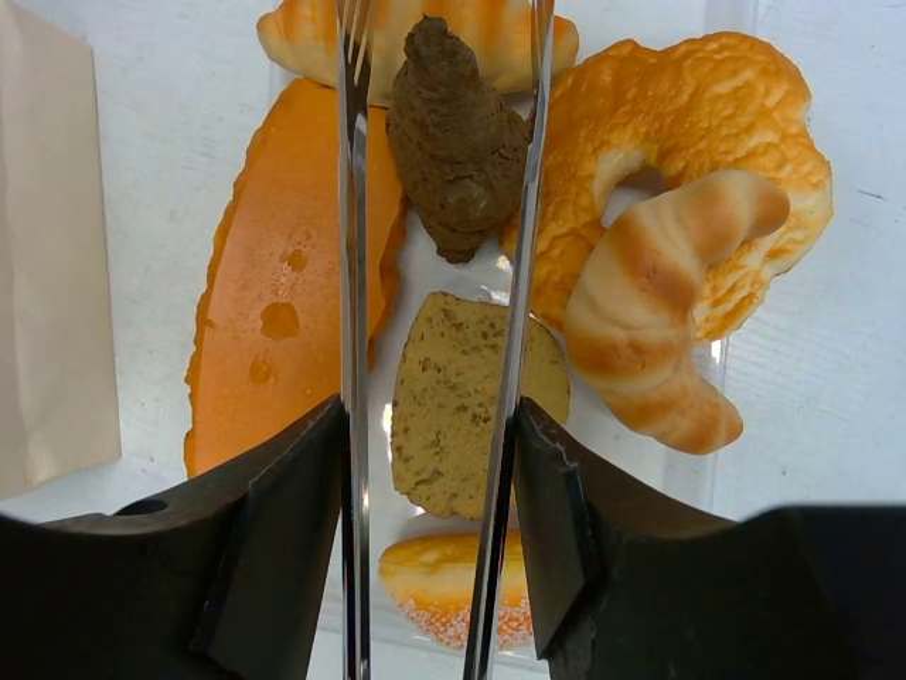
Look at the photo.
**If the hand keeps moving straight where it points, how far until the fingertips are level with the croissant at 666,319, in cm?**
5.7 cm

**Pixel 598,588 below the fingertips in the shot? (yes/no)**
Yes

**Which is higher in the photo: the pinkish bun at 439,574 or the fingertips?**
The fingertips

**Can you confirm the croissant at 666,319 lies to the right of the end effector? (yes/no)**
Yes

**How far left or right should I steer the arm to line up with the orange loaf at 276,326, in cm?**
Left by 7.9 cm

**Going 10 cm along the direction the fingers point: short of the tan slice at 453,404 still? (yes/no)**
No

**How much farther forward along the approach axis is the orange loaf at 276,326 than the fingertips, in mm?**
94 mm

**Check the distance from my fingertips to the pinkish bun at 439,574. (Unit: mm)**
139 mm

